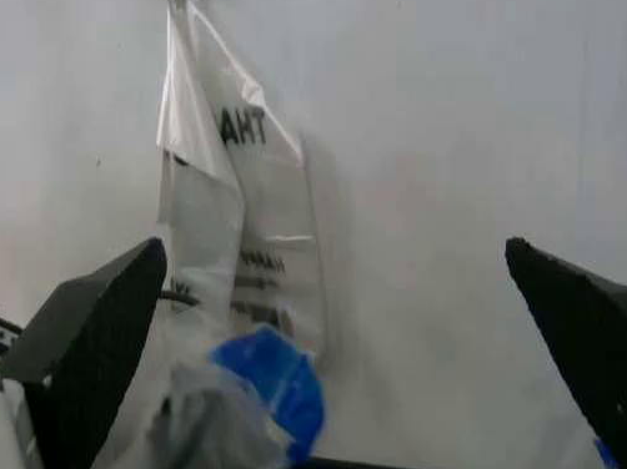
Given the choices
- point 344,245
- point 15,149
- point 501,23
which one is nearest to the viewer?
point 501,23

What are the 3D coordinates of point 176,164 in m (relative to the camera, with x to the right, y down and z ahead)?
(-0.170, -0.065, 0.494)

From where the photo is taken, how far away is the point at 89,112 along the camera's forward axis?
0.586 meters

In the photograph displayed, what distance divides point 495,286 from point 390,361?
14.6 cm

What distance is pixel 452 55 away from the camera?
15.58 inches

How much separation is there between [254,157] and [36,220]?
0.487 meters

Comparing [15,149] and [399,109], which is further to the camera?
[15,149]

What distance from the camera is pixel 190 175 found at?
49.4 cm

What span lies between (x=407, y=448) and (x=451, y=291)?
0.625 feet

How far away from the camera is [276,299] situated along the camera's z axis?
539mm

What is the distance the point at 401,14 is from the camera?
0.401 m

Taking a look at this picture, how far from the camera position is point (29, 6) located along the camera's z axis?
0.569m

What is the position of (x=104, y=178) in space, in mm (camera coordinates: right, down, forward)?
(-326, -64, 612)

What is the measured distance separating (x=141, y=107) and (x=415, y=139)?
366mm

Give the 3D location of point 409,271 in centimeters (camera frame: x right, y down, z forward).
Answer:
(10.9, 3.3, 47.3)

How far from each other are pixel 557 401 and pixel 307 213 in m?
0.318

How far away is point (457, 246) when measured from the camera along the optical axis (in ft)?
1.458

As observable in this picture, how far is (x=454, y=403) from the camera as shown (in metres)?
0.501

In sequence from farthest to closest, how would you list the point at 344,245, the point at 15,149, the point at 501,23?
the point at 15,149 > the point at 344,245 > the point at 501,23

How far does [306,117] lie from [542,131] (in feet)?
0.773

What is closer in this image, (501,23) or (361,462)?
(501,23)

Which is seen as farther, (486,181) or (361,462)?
(361,462)

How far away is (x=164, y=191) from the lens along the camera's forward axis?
0.501 metres
